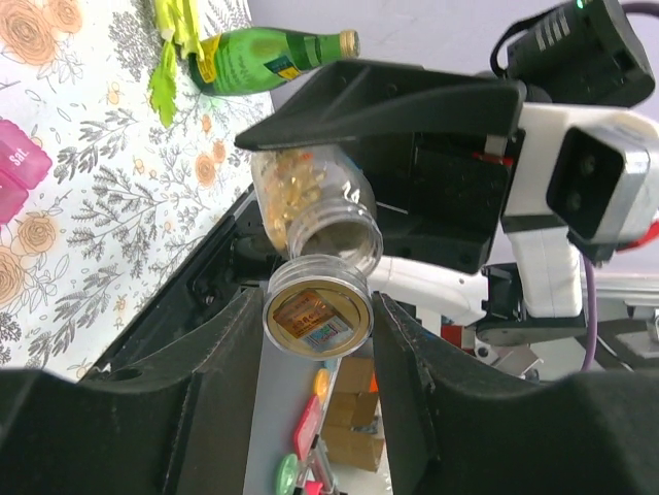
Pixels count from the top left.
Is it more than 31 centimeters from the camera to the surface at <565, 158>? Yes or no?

No

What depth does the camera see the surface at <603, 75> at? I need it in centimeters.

21.4 centimeters

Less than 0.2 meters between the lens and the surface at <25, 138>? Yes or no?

No

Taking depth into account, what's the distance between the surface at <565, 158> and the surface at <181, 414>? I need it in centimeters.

19.4 centimeters

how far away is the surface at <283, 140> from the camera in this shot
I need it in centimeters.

17.5 centimeters

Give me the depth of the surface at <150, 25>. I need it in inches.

15.4 inches

